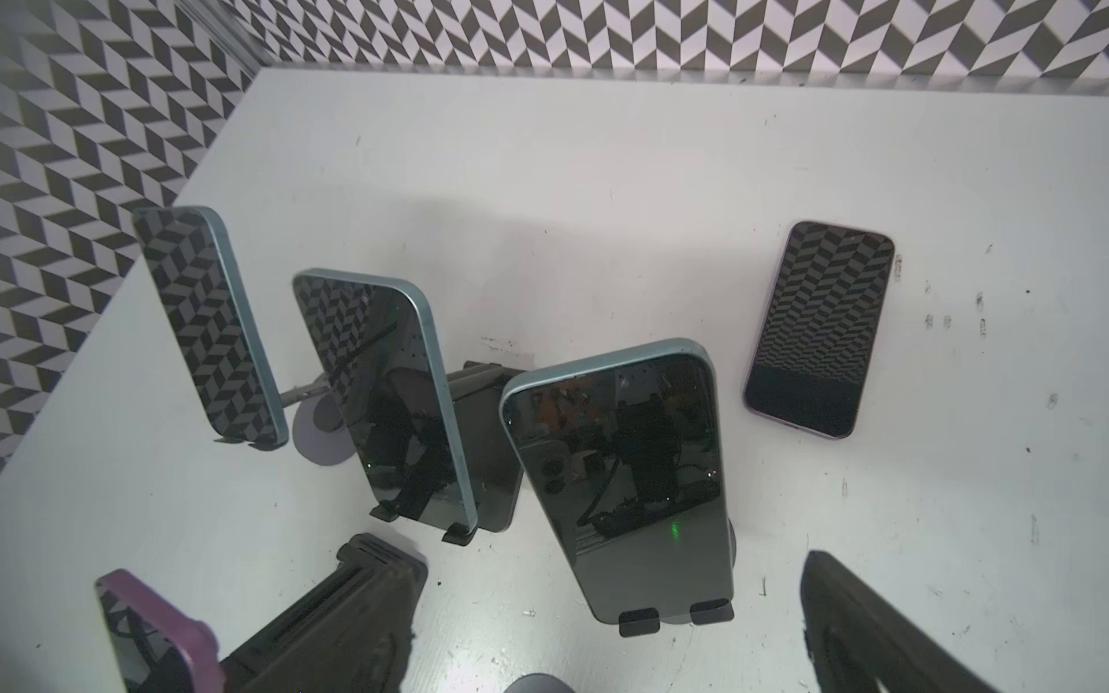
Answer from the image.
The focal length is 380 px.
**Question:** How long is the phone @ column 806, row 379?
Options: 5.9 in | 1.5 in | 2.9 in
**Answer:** 5.9 in

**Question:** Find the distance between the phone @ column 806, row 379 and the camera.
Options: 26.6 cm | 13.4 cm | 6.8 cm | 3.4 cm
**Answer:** 26.6 cm

